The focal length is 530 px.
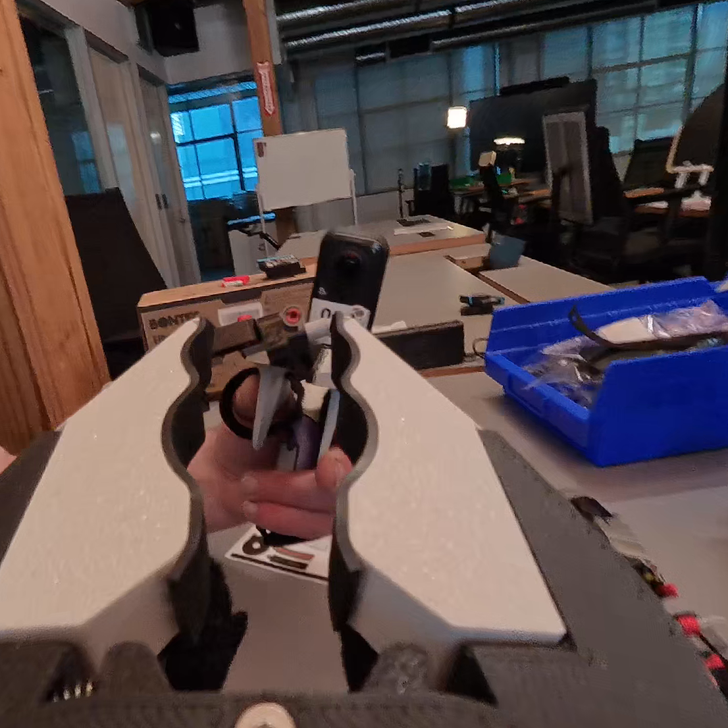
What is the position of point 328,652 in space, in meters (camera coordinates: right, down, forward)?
(-0.024, 0.177, 0.323)

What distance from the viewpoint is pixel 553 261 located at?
1827 mm

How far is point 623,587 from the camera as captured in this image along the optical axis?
7.4 cm

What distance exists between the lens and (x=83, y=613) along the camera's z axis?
5.8 cm

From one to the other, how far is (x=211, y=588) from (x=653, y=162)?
4633mm

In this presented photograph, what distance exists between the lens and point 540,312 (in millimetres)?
665

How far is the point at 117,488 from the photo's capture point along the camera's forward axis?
75mm

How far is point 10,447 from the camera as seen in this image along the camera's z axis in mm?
636

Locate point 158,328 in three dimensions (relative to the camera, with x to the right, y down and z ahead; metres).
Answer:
(-0.280, -0.046, 0.679)

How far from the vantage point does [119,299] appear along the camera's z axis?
1221mm

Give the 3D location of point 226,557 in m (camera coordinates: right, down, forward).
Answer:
(-0.112, 0.156, 0.408)

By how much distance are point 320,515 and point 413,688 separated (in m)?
0.248

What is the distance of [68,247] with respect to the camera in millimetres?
697

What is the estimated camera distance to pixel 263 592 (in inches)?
14.65
